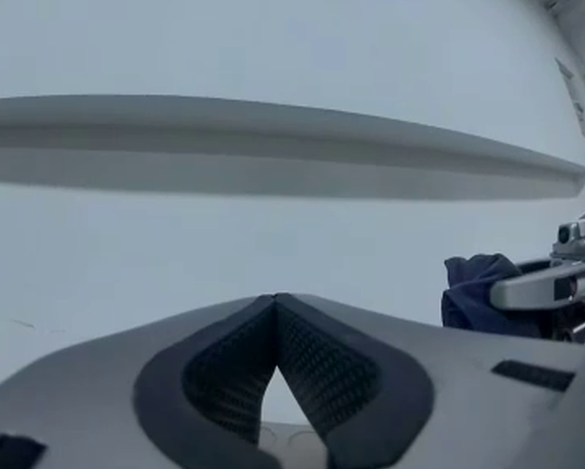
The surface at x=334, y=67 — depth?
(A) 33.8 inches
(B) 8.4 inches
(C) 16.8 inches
C
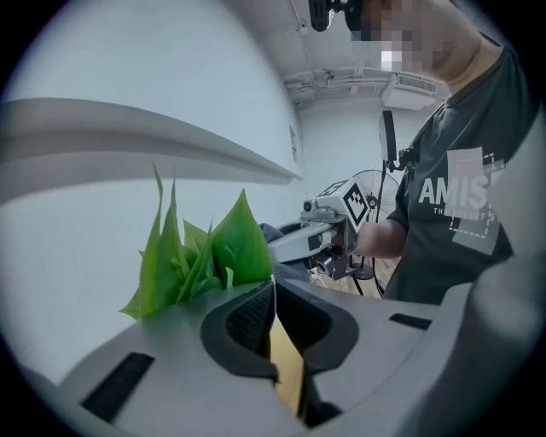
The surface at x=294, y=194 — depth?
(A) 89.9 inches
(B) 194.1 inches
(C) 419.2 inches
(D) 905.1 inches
A
